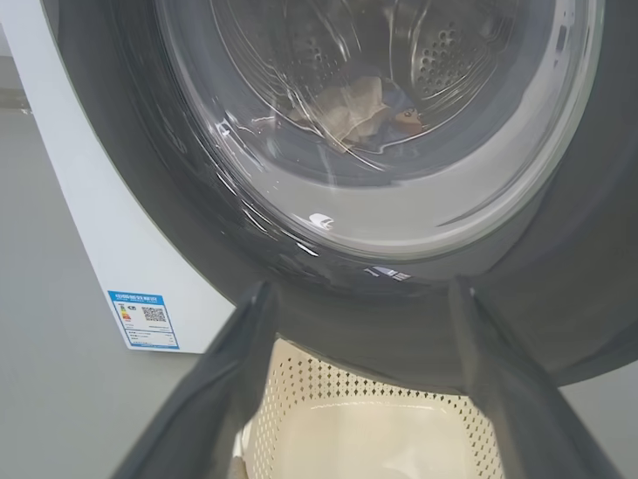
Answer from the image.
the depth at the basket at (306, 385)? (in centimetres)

Its depth is about 54.4 cm.

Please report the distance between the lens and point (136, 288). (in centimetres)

That's 53.2 cm.

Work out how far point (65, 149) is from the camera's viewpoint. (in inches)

Maybe 16.6 in.

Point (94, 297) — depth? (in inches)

Close to 27.7 in.

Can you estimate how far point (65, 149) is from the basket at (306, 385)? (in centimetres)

About 36.5 cm.

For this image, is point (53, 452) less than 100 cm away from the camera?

Yep

